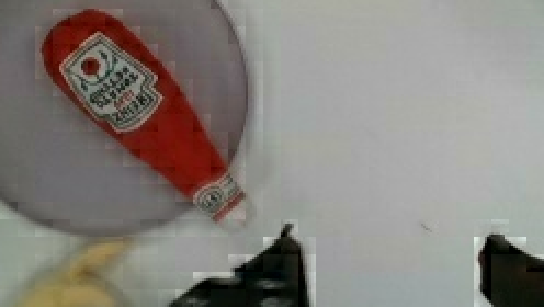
**Find the ketchup and give the pixel.**
139,110

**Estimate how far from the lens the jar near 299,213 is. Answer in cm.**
I don't see a jar.

**What's the camera depth reading for the plate near 9,143 (cm)?**
53.9 centimetres

